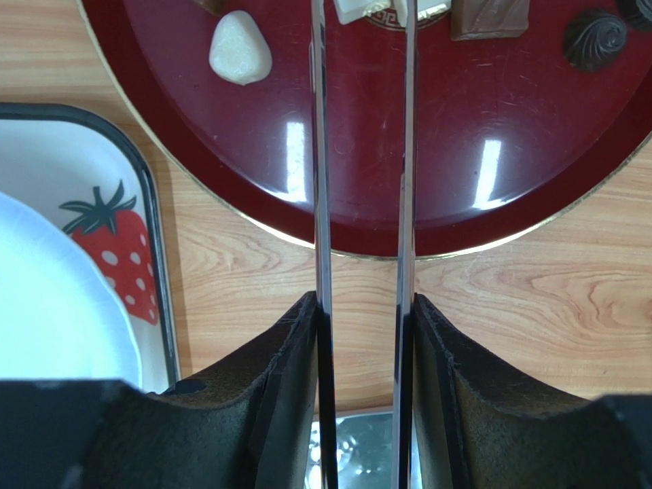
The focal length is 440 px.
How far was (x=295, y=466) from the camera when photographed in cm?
9.2

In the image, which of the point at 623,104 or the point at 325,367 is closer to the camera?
the point at 325,367

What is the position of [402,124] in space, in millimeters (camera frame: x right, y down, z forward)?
(42, -65, 236)

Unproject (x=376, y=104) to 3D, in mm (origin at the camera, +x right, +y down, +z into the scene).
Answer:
(27, -75, 234)

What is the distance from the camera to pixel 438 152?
24.0cm

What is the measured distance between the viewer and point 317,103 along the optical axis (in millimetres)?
234

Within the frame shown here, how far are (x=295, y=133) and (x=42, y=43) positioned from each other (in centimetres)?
13.7

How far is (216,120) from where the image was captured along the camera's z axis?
0.244 meters

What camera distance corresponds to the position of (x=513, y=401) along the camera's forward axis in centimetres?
6.3

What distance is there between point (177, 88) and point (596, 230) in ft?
0.821

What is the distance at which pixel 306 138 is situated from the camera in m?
0.244

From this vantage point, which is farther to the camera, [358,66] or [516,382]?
[358,66]

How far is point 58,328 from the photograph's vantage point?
282 mm

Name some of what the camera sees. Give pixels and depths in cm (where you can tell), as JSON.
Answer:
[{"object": "brown block", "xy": [490, 15]}, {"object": "white plate", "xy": [8, 295], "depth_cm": 27.8}]

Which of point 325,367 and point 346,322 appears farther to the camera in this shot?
point 346,322

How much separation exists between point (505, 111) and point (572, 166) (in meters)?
0.048

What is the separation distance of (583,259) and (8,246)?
0.320 metres

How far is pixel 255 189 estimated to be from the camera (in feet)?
0.824
